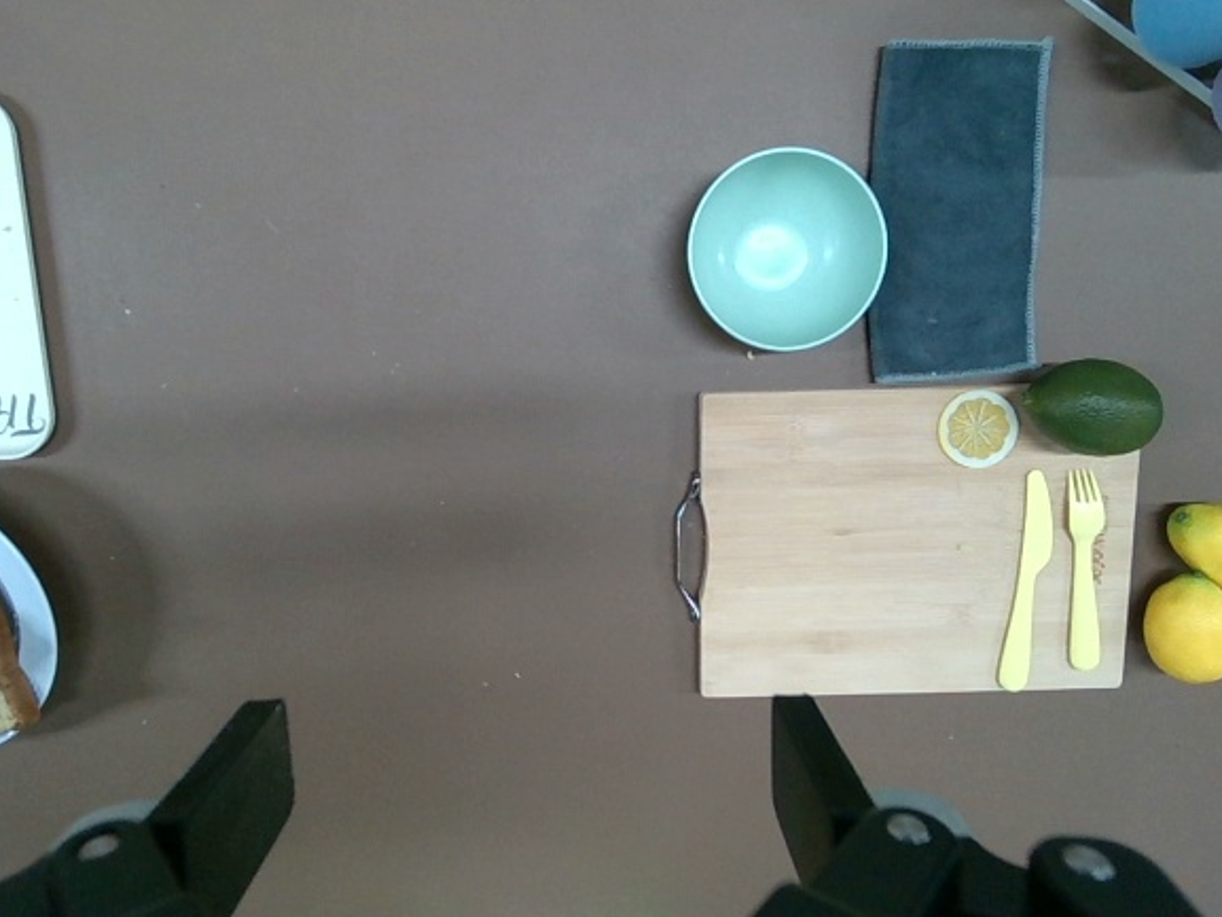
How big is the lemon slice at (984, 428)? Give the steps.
Physical size ~ 5.8 cm
Edges: (939, 428), (1017, 428)
Apparent size = 1017 - 939 = 78 px
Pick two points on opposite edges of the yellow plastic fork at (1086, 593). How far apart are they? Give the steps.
Physical size ~ 15.6 cm
Edges: (1086, 471), (1086, 670)
Apparent size = 670 - 471 = 199 px
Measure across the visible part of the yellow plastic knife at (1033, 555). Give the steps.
Physical size ~ 16.8 cm
Edges: (1013, 691), (1045, 477)
Apparent size = sqrt((1045 - 1013)**2 + (691 - 477)**2) = 216 px
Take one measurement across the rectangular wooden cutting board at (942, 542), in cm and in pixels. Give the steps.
Physical size ~ 32.3 cm
Edges: (708, 542), (1131, 542)
Apparent size = 1131 - 708 = 423 px
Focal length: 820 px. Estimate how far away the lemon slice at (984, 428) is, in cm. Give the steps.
Depth = focal length * physical size / apparent size = 820 * 5.8 / 78 = 61.0 cm
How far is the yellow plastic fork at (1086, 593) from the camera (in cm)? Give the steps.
Depth = focal length * physical size / apparent size = 820 * 15.6 / 199 = 64.3 cm
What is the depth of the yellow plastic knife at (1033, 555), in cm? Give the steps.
Depth = focal length * physical size / apparent size = 820 * 16.8 / 216 = 63.8 cm
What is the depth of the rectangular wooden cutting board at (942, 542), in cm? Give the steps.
Depth = focal length * physical size / apparent size = 820 * 32.3 / 423 = 62.6 cm
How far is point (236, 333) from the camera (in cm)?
60.1
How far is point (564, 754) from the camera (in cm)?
64.9
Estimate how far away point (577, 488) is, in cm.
61.8
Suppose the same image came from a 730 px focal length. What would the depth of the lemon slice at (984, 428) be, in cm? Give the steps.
Depth = focal length * physical size / apparent size = 730 * 5.8 / 78 = 54.3 cm
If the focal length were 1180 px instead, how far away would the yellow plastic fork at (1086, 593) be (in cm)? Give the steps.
Depth = focal length * physical size / apparent size = 1180 * 15.6 / 199 = 92.5 cm
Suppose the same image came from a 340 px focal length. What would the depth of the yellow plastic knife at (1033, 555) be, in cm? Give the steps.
Depth = focal length * physical size / apparent size = 340 * 16.8 / 216 = 26.4 cm
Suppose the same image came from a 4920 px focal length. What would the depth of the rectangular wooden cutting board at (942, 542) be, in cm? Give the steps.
Depth = focal length * physical size / apparent size = 4920 * 32.3 / 423 = 375.7 cm
